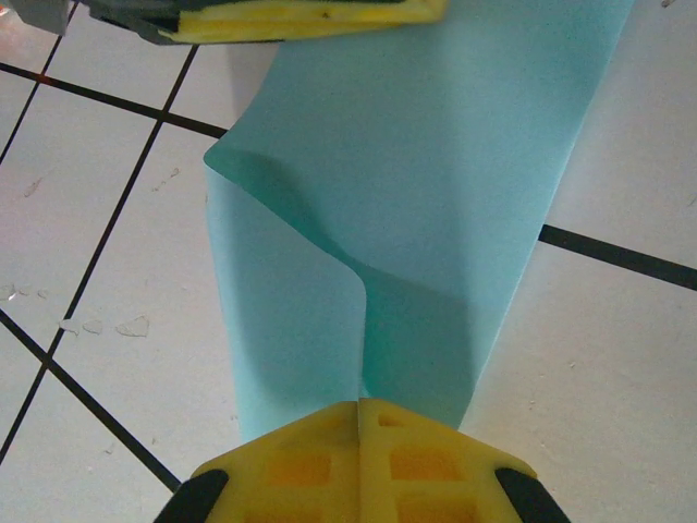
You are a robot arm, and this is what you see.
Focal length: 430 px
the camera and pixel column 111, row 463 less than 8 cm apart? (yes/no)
No
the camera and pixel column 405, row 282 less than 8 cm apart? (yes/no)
No
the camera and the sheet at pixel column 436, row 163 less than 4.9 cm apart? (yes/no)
No
